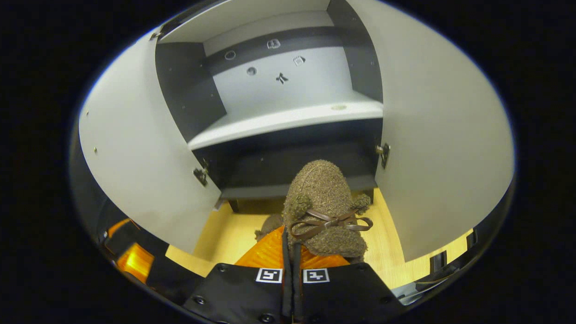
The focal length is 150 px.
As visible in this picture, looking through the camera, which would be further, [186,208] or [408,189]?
[186,208]

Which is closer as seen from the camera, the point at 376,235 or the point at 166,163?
the point at 166,163

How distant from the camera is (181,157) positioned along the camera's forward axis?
0.286 meters

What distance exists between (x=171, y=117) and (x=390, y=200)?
0.519m

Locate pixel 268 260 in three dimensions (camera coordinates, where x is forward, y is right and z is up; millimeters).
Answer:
(77, -14, -73)

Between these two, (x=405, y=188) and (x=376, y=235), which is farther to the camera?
(x=376, y=235)

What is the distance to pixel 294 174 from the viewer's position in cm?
40.2

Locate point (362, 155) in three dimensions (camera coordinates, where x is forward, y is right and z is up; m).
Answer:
(0.395, 0.216, 0.023)

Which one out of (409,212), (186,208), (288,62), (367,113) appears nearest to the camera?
(409,212)

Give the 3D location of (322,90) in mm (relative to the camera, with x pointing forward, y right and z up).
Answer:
(441, 116, 276)

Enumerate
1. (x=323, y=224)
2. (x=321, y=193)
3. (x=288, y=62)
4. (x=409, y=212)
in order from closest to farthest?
(x=323, y=224), (x=321, y=193), (x=409, y=212), (x=288, y=62)

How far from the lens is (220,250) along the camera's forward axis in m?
0.329

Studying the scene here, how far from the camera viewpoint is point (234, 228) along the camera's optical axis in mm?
399

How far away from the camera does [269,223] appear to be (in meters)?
0.345

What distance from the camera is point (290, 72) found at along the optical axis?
0.413 m

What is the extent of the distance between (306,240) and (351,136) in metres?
0.477

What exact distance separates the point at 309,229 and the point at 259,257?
0.045 metres

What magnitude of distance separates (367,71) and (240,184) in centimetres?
47.5

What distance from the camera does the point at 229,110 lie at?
529 mm

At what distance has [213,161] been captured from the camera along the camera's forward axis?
40.7 cm

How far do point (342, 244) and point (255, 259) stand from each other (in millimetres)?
63

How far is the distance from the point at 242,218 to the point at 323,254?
1.351 feet

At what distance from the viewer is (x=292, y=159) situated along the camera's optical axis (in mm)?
469
